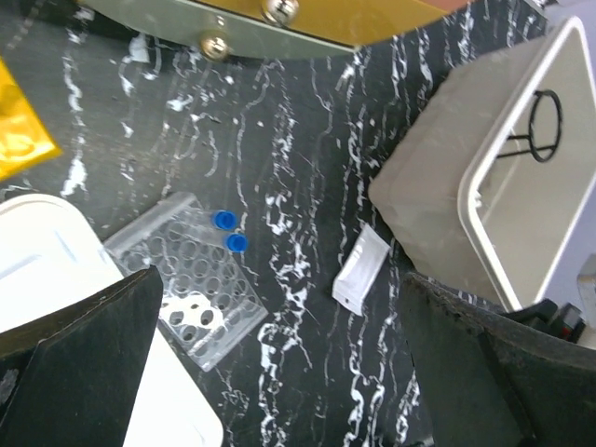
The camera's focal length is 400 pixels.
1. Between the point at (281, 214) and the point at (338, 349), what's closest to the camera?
the point at (281, 214)
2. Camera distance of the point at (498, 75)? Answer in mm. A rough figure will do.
453 mm
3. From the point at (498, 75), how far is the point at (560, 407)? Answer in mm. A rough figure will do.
471 mm
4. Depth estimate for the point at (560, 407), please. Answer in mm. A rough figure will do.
63 mm
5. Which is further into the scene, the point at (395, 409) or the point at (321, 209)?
the point at (395, 409)
